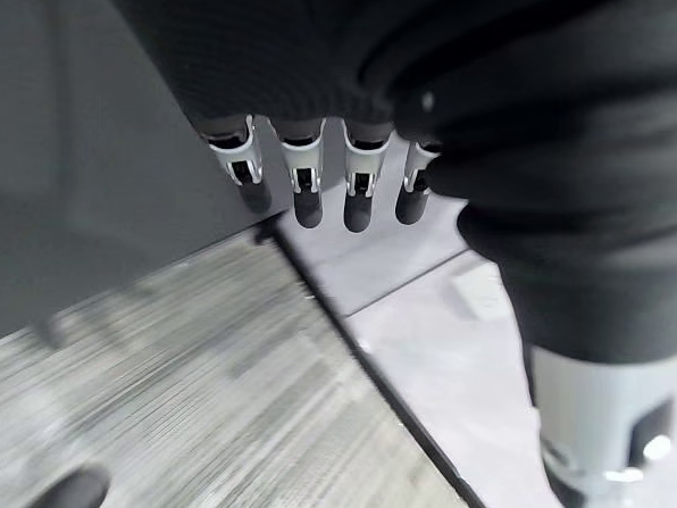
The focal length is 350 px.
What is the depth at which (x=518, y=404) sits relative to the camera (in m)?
0.553

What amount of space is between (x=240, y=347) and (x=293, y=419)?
0.528ft

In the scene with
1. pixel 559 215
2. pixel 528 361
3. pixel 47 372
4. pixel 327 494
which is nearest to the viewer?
pixel 559 215

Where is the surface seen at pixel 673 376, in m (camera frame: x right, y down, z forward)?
(0.068, 0.025, 0.069)

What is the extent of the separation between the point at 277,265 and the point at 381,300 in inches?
9.11

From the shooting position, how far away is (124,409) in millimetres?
497

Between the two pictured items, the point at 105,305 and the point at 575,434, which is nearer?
the point at 575,434

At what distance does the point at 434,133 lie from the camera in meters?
0.069

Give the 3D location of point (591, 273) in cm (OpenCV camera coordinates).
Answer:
(4.4, 0.3, 6.2)

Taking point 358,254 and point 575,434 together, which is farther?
point 358,254

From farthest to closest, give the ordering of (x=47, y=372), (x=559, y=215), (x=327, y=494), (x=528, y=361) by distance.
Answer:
(x=327, y=494)
(x=47, y=372)
(x=528, y=361)
(x=559, y=215)

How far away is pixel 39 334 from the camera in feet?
1.599

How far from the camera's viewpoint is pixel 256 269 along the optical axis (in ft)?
2.306

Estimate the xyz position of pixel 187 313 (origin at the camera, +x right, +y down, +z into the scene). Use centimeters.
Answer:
(-25.6, 10.2, 59.9)

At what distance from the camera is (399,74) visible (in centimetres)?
6.4

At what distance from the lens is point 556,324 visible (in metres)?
0.073

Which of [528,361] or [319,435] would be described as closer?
[528,361]

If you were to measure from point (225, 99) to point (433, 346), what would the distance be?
23.39 inches

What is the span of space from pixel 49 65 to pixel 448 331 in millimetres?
560

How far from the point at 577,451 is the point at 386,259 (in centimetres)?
51.9

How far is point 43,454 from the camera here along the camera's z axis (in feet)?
1.431

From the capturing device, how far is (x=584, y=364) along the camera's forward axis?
0.245 ft
